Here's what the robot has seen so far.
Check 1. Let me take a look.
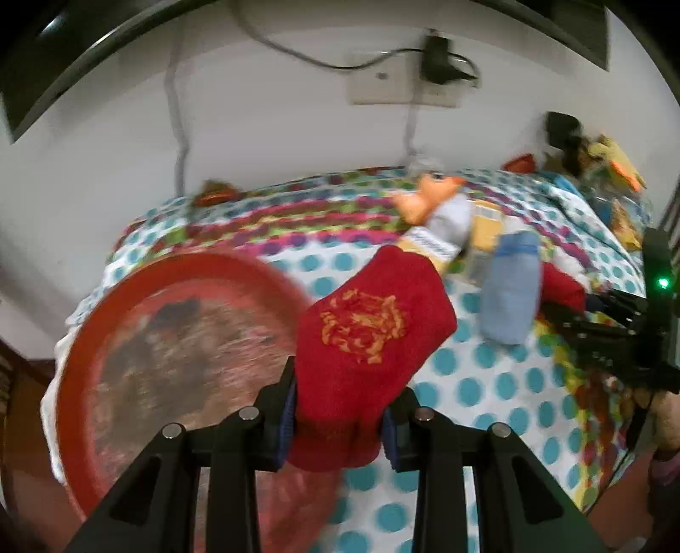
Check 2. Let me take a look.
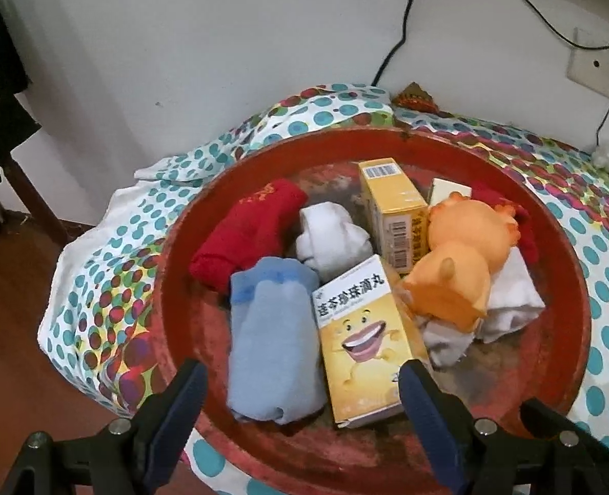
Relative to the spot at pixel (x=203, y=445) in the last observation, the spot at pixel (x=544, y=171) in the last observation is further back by 6 inches.
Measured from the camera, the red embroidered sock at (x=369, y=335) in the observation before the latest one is 3 inches away.
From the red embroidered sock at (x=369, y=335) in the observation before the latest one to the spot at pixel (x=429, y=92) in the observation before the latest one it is 15 inches.
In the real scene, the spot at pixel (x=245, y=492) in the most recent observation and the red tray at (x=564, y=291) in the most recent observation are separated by 10 inches, point to point.
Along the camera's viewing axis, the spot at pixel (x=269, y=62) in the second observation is 18 inches out.
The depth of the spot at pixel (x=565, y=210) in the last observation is 10 inches.
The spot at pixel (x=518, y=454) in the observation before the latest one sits 2 inches from the camera.
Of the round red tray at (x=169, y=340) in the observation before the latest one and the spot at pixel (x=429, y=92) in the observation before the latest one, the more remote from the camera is the spot at pixel (x=429, y=92) in the observation before the latest one.
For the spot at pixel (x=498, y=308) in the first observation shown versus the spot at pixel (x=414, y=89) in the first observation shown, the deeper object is the spot at pixel (x=414, y=89) in the first observation shown.
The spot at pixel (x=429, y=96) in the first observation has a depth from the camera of 11 inches.
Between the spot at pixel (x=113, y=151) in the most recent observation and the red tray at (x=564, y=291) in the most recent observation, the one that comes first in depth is the red tray at (x=564, y=291) in the most recent observation.
